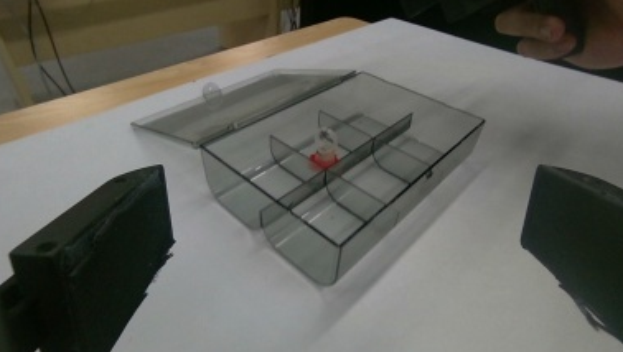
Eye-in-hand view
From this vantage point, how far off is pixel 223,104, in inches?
14.3 inches
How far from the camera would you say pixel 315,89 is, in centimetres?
30.7 centimetres
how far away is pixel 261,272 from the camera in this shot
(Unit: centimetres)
21.6 centimetres
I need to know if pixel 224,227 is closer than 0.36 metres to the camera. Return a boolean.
True
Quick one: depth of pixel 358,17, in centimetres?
134.5 centimetres
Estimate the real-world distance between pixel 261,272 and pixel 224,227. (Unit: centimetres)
4.4 centimetres
